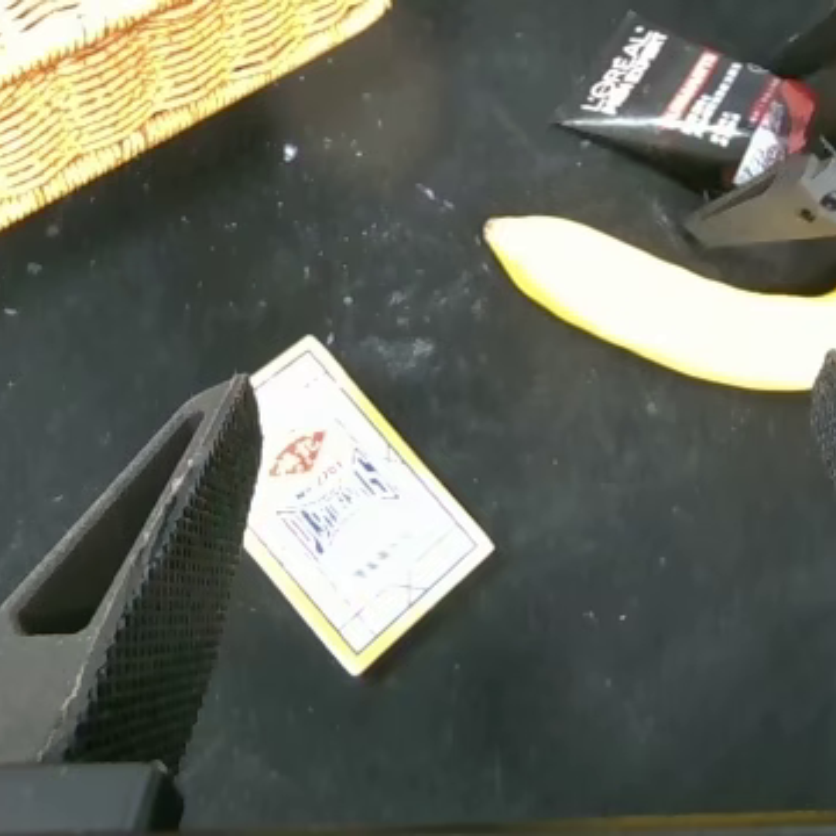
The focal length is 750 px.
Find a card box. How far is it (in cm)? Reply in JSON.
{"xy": [365, 532], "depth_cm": 24.1}
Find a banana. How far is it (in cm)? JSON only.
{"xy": [700, 303], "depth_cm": 27.8}
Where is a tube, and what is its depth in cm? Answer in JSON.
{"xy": [679, 105], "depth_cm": 30.9}
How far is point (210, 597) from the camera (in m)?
0.097
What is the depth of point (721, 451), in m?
0.292
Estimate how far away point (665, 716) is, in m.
0.258
